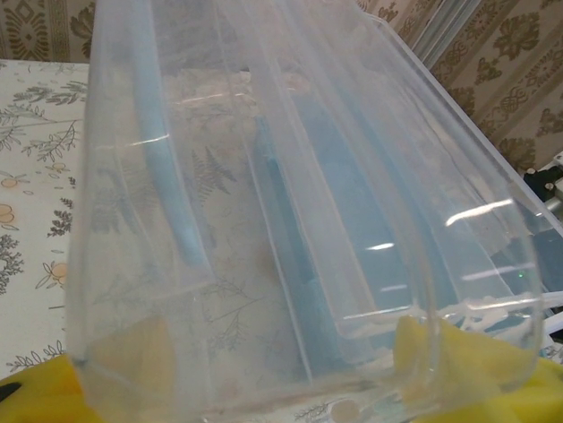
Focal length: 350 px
<question>Pixel (530,256) or pixel (72,67): which one is farther away from the camera?</question>
<answer>It would be pixel (72,67).</answer>
<question>Depth to pixel (498,116), please. Measure in cm.</question>
<answer>Its depth is about 60.9 centimetres.</answer>
<question>Please determine how far apart pixel (492,310) and pixel (38,142) are. Measure in cm.</question>
<answer>approx 35.2 centimetres</answer>
<question>Find the depth of pixel (26,245). Measure in cm.</question>
<answer>Pixel (26,245) sits about 22.0 centimetres away.</answer>
<question>Work out how far pixel (38,142) is from the camera's viewpoint. Measure in cm.</question>
<answer>Estimated at 27.3 centimetres.</answer>
<question>what's the real distance pixel (63,285) to pixel (72,67)
Measure in cm.</question>
<answer>About 24.0 centimetres.</answer>
<question>How far off is pixel (530,256) from pixel (26,245) in cm?</question>
<answer>Straight line: 33.5 centimetres.</answer>
<question>What's the z-distance of pixel (492,310) from the camera in cm?</question>
<answer>Maybe 22.3 centimetres.</answer>
